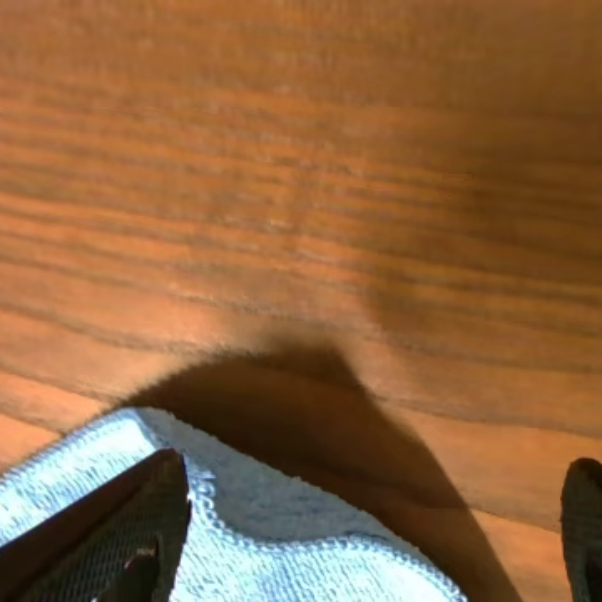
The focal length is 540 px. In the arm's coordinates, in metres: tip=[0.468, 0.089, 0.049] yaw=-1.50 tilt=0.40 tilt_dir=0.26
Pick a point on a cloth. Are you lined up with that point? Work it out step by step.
Cloth: at (283, 544)
Going straight down, the gripper lands at: (390, 413)
Error right in the picture: about -0.027 m
Error up in the picture: about -0.032 m
Picture right, in the arm's axes = (cos(yaw), sin(yaw)) = (cos(-1.50), sin(-1.50)) = (0.071, -0.997)
Picture up, in the arm's axes = (-sin(yaw), cos(yaw)) = (0.997, 0.071)
Move = error right * picture right + error up * picture up = -0.027 * (0.071, -0.997) + (-0.032) * (0.997, 0.071) = (-0.034, 0.025) m
New position = tip + move = (0.468, 0.089) + (-0.034, 0.025) = (0.434, 0.114) m
Distance to move = sqrt((-0.034)^2 + 0.025^2) = 0.042 m
Lined up (within 0.02 m)? 0.042 >= 0.02, so no
